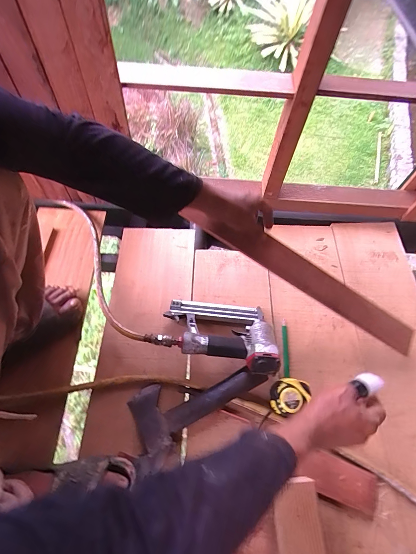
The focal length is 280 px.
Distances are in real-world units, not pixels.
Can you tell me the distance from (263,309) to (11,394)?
547 millimetres

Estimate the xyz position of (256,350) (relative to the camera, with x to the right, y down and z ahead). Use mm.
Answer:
(93, 142, 540)

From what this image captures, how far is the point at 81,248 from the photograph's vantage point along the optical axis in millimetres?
737

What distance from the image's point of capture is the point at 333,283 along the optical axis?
577mm

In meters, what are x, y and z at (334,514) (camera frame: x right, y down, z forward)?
(0.223, 0.421, 0.498)

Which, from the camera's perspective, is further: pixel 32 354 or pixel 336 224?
pixel 336 224

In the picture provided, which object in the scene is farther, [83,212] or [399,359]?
[83,212]

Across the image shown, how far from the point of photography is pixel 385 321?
23.50 inches

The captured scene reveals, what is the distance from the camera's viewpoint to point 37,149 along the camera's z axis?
0.316 m

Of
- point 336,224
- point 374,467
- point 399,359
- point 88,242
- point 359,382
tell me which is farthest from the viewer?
point 336,224

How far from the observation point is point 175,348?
0.620 m

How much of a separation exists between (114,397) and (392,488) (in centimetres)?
54.8

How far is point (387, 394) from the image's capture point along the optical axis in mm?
601

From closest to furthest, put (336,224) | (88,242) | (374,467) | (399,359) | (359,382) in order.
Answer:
(359,382), (374,467), (399,359), (88,242), (336,224)

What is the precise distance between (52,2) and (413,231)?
4.279 ft

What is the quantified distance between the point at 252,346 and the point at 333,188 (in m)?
0.537

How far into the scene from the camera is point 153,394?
573mm

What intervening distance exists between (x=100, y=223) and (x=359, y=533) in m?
0.865

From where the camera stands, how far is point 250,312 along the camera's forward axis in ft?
2.114

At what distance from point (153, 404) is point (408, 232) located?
1182 millimetres

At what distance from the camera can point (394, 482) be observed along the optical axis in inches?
20.41

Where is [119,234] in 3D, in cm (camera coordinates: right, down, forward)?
(-30.9, -14.8, 98.0)
